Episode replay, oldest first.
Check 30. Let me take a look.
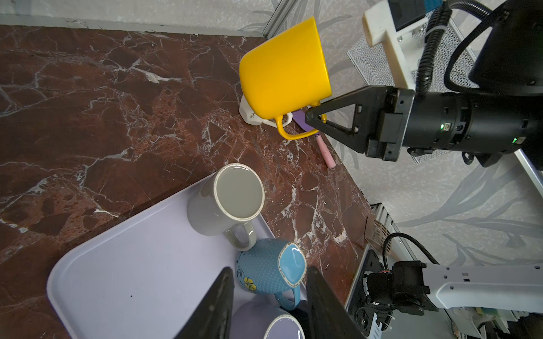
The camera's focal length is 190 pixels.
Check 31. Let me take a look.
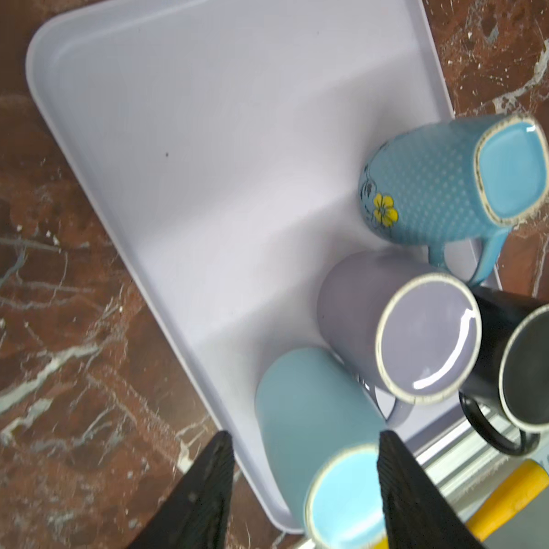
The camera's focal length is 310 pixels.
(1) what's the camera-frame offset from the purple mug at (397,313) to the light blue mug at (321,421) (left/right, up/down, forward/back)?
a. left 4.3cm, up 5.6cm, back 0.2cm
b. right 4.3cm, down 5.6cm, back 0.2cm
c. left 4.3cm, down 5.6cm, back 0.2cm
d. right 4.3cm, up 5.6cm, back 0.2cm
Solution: c. left 4.3cm, down 5.6cm, back 0.2cm
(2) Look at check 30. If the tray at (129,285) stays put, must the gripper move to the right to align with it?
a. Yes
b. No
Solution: b. No
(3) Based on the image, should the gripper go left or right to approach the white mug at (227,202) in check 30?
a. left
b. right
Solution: a. left
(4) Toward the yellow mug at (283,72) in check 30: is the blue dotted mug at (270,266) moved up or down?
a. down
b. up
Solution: b. up
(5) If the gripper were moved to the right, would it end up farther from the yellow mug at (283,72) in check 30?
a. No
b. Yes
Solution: a. No
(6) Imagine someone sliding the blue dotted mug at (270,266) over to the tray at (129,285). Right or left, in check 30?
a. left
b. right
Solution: a. left
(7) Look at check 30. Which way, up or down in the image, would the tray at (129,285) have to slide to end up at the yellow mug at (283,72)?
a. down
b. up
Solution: b. up
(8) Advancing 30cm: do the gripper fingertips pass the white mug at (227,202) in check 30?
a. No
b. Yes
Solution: b. Yes
